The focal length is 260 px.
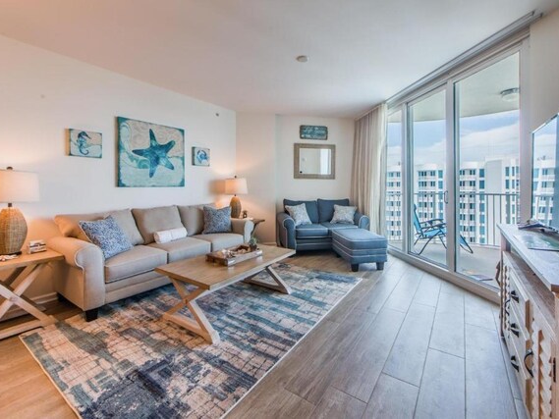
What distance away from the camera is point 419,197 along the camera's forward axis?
406 cm

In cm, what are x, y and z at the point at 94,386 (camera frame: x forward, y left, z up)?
(154, 105, -101)

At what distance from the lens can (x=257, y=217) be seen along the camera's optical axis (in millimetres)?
4938

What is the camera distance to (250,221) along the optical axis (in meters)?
3.98

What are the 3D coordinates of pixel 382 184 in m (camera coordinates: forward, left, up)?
(4.31, -1.75, 0.41)

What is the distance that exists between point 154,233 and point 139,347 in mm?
1562

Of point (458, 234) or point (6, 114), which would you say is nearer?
point (6, 114)

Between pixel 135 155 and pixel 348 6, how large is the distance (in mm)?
2908

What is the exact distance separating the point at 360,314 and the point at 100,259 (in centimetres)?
228

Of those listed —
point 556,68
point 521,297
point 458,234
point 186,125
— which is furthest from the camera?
point 186,125

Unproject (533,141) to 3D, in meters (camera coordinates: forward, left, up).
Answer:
(1.84, -1.88, 0.50)

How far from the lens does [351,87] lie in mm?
3545

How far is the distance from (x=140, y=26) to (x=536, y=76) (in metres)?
3.32

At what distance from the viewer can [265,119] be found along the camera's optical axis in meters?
4.86

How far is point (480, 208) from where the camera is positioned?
384cm

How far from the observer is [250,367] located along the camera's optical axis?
5.43ft

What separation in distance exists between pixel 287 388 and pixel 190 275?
1.06m

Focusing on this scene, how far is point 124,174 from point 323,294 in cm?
280

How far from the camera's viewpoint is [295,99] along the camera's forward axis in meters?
4.05

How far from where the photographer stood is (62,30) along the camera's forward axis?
2.33m

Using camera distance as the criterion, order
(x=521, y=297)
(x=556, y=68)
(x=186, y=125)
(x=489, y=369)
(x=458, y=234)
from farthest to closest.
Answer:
(x=186, y=125) → (x=458, y=234) → (x=556, y=68) → (x=489, y=369) → (x=521, y=297)

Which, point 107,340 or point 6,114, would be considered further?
point 6,114
